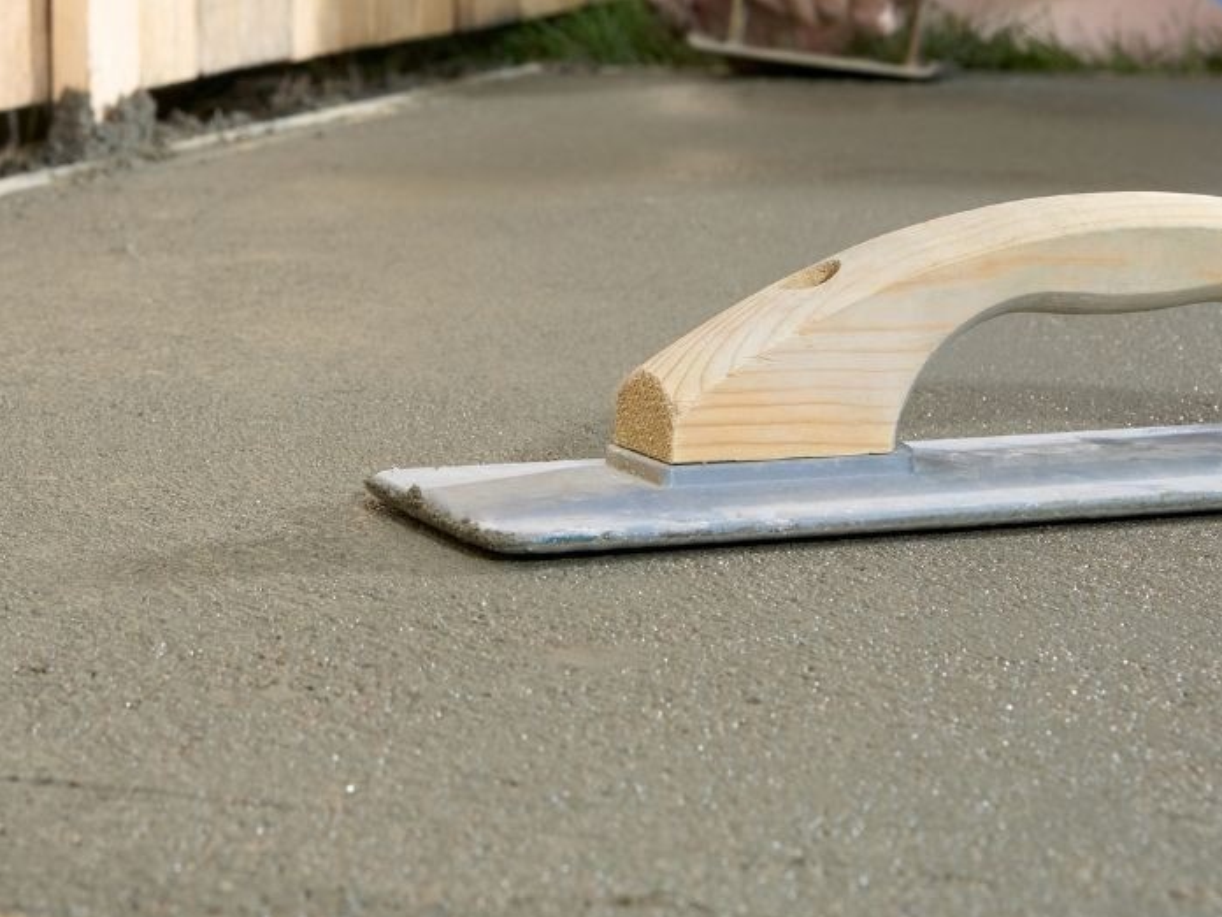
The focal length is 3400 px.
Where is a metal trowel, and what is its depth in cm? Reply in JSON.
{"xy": [813, 57], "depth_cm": 190.9}
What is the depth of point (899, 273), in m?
1.08
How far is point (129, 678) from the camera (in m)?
1.01
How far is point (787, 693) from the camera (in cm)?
100.6
